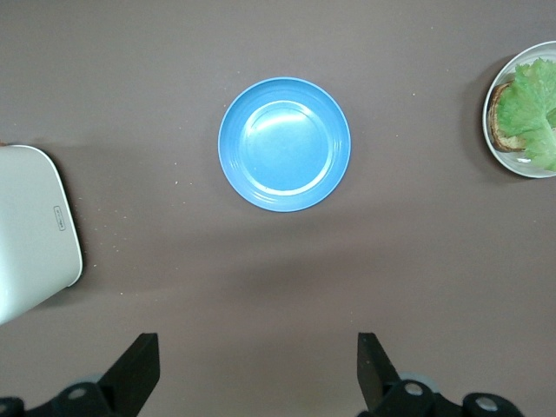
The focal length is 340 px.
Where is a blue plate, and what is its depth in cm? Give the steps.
Location: (284, 142)
Edge pixels: (237, 97), (331, 191)
Size in pixels = √((331 − 237)² + (191 − 97)²) = 133 px
Actual size ≈ 19.8 cm
Depth = focal length × actual size ÷ size in pixels = 340 × 19.8 ÷ 133 = 50.6 cm
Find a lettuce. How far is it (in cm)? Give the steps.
Location: (526, 109)
Edge pixels: (526, 64), (526, 155)
Size in pixels = 155 − 64 = 91 px
Actual size ≈ 12.8 cm
Depth = focal length × actual size ÷ size in pixels = 340 × 12.8 ÷ 91 = 47.8 cm
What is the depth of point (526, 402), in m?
0.620
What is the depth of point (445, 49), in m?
0.503
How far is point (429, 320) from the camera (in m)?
0.585
